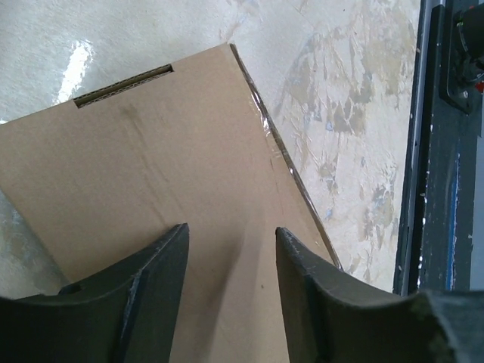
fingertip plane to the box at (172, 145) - 0.031m
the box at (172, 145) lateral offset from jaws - Left: 0.029m
